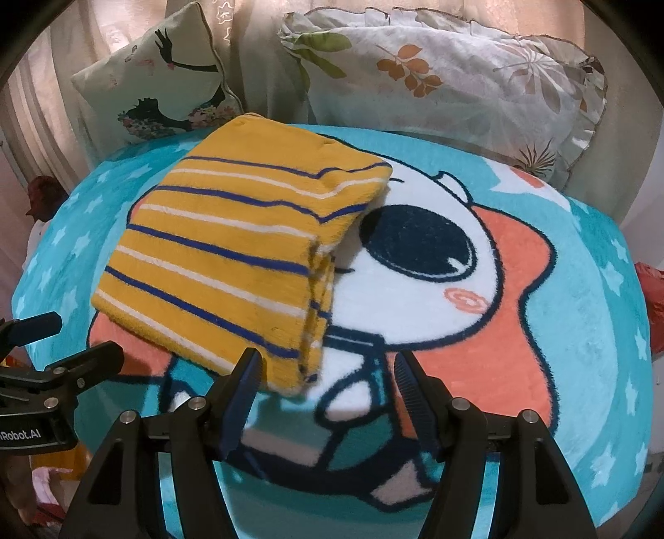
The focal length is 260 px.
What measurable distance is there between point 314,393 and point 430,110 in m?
0.36

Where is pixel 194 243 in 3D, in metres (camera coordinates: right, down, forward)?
(-0.092, -0.028, 0.157)

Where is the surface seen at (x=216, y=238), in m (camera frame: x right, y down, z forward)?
(-0.074, -0.030, 0.156)

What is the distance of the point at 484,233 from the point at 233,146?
0.26m

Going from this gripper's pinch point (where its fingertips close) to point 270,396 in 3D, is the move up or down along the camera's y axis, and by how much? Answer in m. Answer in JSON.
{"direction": "down", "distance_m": 0.036}

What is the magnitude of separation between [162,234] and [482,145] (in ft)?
1.32

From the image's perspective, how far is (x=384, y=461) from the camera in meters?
0.12

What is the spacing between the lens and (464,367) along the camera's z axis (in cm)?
15.3

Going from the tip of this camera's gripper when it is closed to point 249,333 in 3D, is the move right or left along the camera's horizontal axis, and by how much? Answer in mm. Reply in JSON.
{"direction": "left", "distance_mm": 45}

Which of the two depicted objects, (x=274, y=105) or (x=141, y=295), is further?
(x=274, y=105)

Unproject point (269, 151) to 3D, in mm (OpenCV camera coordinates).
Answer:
(-53, -118, 202)

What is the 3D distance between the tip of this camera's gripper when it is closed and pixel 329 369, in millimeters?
36

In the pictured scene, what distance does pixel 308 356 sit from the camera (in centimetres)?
14.3

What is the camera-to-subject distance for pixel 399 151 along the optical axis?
0.968 ft

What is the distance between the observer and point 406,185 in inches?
10.04

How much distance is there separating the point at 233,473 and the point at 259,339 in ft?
0.31

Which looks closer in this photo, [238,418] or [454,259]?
[238,418]

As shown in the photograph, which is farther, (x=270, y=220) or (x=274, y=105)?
(x=274, y=105)

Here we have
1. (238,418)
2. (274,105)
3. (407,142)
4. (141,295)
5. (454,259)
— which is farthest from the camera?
(274,105)

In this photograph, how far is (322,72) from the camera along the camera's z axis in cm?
26.8

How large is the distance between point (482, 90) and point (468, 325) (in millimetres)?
292

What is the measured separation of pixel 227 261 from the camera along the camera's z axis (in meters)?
0.15

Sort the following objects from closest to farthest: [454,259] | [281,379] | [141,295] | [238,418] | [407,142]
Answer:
[238,418] → [281,379] → [141,295] → [454,259] → [407,142]

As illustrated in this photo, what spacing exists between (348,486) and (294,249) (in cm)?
14.4

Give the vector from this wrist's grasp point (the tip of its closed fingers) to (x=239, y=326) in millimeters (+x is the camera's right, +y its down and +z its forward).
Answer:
(-52, -12, 8)

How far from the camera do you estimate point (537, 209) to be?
231 mm

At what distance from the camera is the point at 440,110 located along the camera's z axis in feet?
0.86
